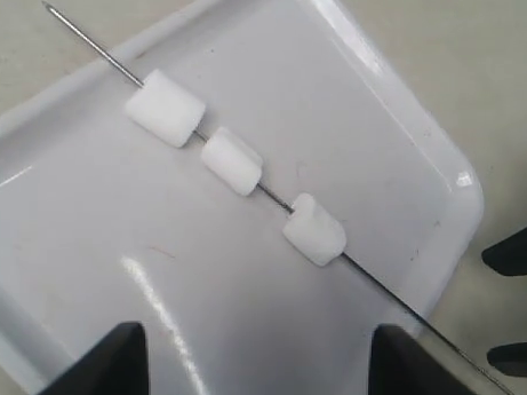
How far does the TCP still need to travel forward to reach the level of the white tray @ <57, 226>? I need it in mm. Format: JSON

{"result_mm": 100}

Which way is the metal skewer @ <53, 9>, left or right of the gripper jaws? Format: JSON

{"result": "left"}

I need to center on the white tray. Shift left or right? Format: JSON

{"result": "left"}

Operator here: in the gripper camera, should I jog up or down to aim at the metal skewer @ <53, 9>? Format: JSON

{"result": "up"}

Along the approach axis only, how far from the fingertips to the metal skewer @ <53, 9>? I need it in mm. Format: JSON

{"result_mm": 159}

